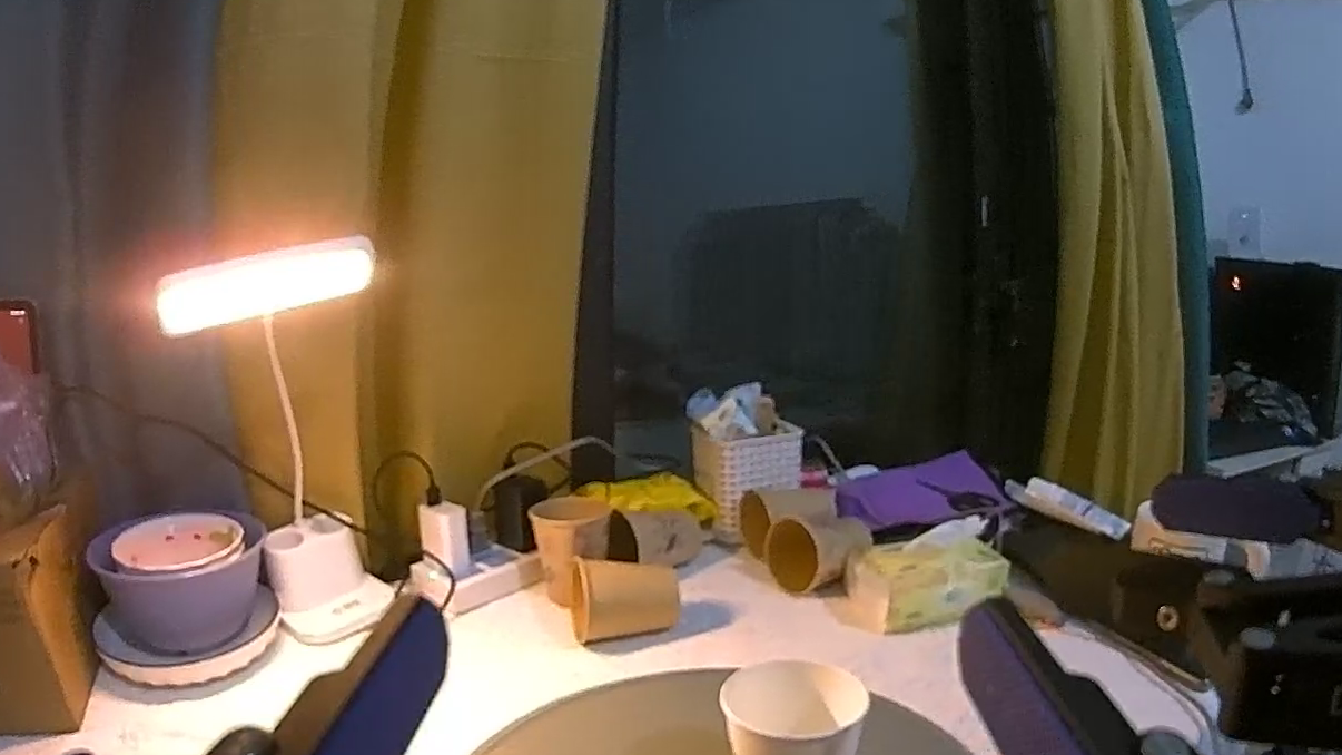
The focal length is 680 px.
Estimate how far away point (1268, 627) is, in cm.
8.7
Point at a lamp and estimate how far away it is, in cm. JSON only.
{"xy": [327, 597], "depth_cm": 52.4}
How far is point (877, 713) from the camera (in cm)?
42.0
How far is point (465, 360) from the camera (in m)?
0.615
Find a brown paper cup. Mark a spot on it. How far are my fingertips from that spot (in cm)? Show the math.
Where the fingertips would meet: pixel (696, 600), depth ~ 13.1 cm
Brown paper cup: pixel (619, 597), depth ~ 51.5 cm
Ahead = object depth - fingertip depth = 51.5 - 13.1 = 38.4 cm
Right of the fingertips ~ -6.0 cm
Down from the fingertips ~ 10.0 cm
Straight-line distance = sqrt(ahead**2 + right**2 + down**2) = sqrt(38.4**2 + (-6.0)**2 + 10.0**2) = 40.1 cm
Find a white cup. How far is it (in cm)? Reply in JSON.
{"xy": [798, 718], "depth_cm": 34.2}
